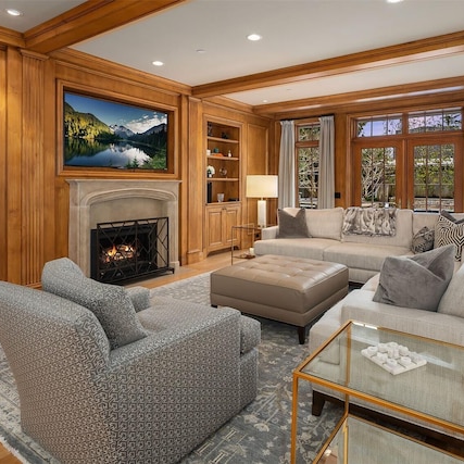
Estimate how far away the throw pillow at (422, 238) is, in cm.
433.8
